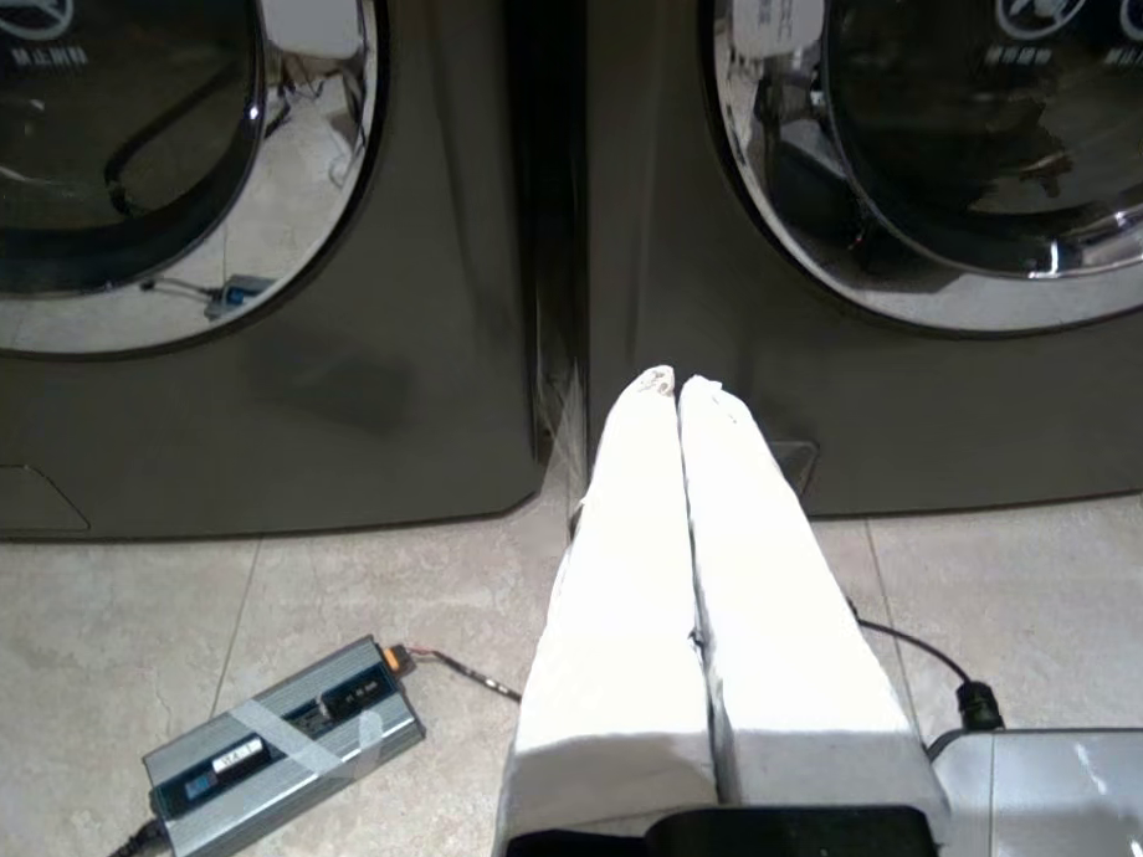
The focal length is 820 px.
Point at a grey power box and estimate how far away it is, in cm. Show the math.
Location: (328, 724)
Edges: (249, 701), (308, 807)
Size in the image = √((308 - 249)² + (807 - 701)²) = 121 px
Actual size ≈ 10.5 cm
Distance from the camera = focal length · actual size / size in the image = 820 · 10.5 / 121 = 71.2 cm
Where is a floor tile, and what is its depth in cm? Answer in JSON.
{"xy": [1040, 588], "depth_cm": 86.3}
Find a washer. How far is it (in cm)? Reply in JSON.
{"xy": [979, 221], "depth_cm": 60.4}
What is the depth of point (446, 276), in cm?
62.6
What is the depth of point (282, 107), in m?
0.499
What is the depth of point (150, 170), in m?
0.536
